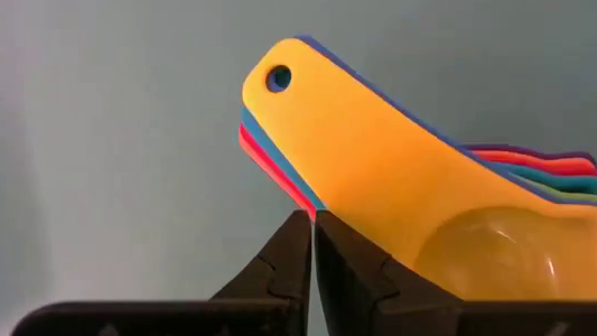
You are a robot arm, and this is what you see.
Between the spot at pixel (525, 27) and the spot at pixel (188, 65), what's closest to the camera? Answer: the spot at pixel (525, 27)
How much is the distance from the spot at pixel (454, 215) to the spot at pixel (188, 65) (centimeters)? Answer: 15.1 cm
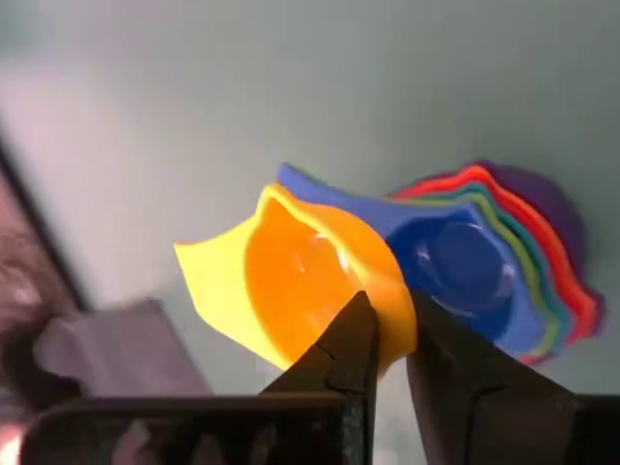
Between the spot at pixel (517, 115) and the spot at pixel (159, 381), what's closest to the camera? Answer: the spot at pixel (517, 115)
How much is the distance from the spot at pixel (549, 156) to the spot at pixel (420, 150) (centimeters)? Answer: 6.2 cm
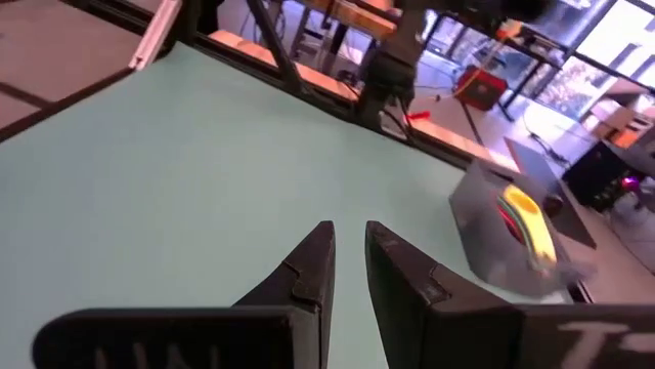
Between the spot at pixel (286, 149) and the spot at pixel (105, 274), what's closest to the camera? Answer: the spot at pixel (105, 274)
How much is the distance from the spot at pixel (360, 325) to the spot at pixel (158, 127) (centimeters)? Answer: 34.1 cm
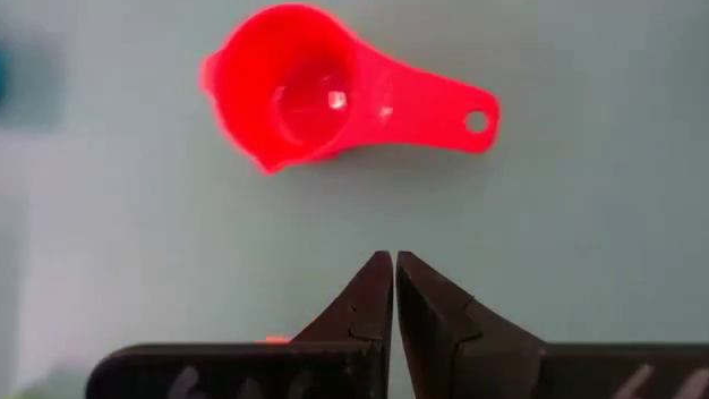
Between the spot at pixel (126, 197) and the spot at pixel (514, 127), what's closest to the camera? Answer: the spot at pixel (514, 127)
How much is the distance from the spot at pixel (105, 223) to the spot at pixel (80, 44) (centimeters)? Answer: 11.6 cm
